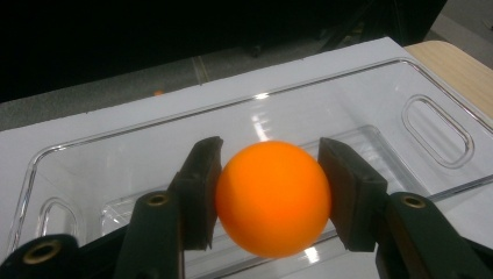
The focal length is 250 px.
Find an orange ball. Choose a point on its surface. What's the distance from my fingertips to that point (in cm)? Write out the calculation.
Where the fingertips would meet: at (265, 158), depth ~ 11.2 cm
Orange ball: at (254, 209), depth ~ 7.9 cm
Forward = object depth - fingertip depth = 7.9 - 11.2 = -3.3 cm
Right of the fingertips ~ -0.6 cm
Down from the fingertips ~ 1.4 cm
Straight-line distance = sqrt(forward**2 + right**2 + down**2) = sqrt((-3.3)**2 + (-0.6)**2 + 1.4**2) = 3.6 cm
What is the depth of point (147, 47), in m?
0.97
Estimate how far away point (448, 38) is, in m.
1.45
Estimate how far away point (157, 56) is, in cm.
101.4
